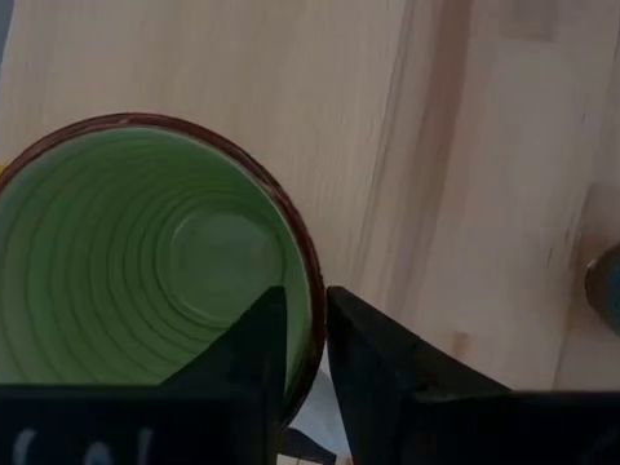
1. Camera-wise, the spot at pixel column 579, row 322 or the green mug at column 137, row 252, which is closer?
green mug at column 137, row 252
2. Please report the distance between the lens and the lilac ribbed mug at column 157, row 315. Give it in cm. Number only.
No lilac ribbed mug in this image
